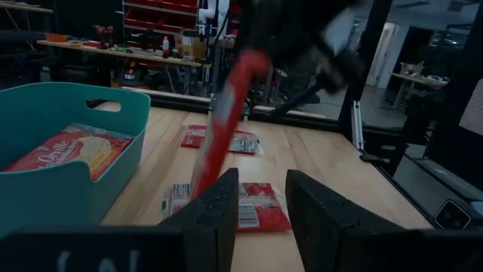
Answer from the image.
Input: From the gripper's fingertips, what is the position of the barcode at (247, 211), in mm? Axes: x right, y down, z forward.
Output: (-5, 85, 237)
